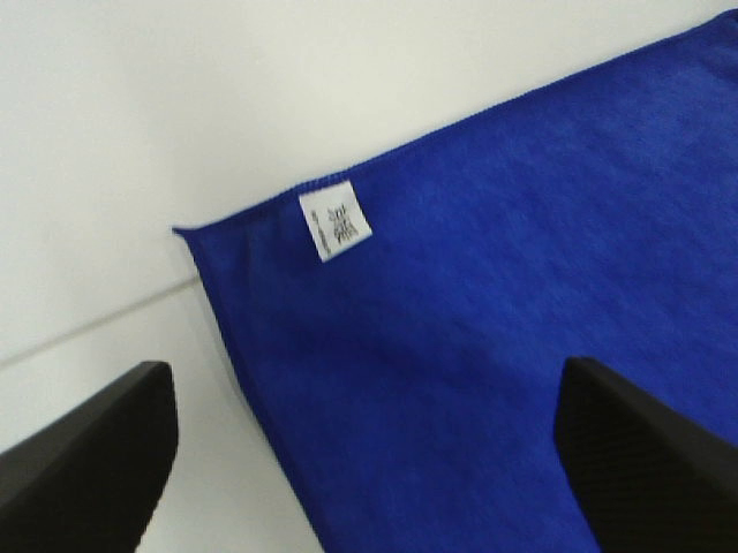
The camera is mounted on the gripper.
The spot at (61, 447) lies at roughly 8.3 centimeters from the camera.
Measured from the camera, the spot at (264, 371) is 24.7 centimeters away.
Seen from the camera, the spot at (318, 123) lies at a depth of 29.0 centimeters.
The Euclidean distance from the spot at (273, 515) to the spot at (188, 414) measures 5.4 centimeters.
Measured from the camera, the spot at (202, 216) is 26.9 centimeters away.
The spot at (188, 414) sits 24.0 centimeters from the camera.
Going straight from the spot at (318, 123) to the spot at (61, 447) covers 22.8 centimeters.
